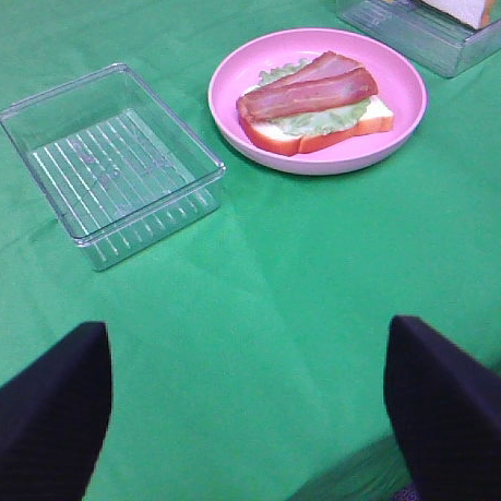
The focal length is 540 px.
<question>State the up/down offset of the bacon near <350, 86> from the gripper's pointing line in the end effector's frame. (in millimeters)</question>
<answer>4 up</answer>
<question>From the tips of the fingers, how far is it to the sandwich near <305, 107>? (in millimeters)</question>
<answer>417</answer>
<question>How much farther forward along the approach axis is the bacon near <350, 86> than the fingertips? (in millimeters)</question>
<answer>429</answer>
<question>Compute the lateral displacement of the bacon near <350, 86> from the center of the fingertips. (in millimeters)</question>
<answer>108 to the right</answer>
